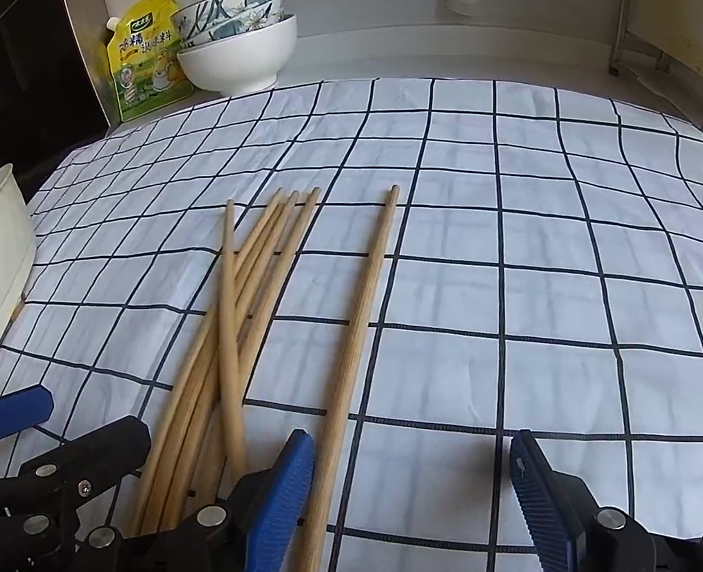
Distance (the spot at (483,288), the spot at (277,105)) (cm):
25.0
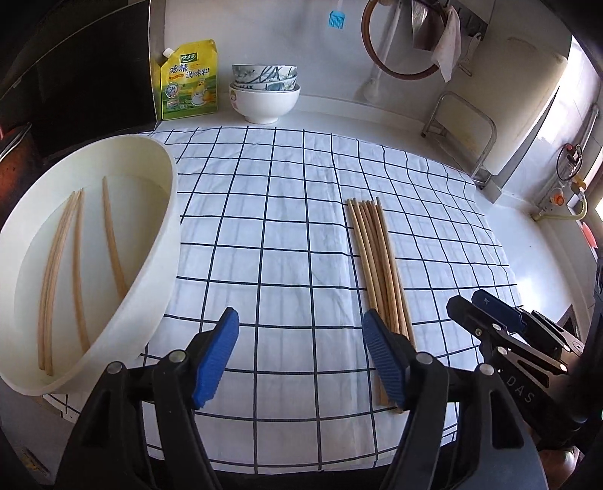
Distance (the spot at (168,296), the spot at (494,252)) (cm):
44.9
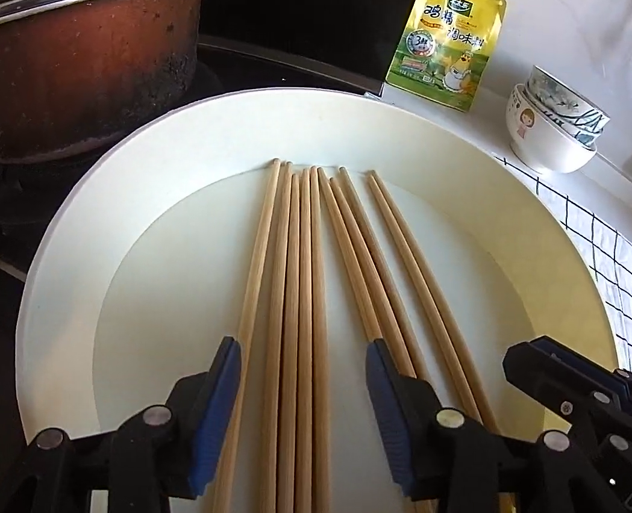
Distance (the spot at (166,111), the spot at (177,181)) (cm):
4.2
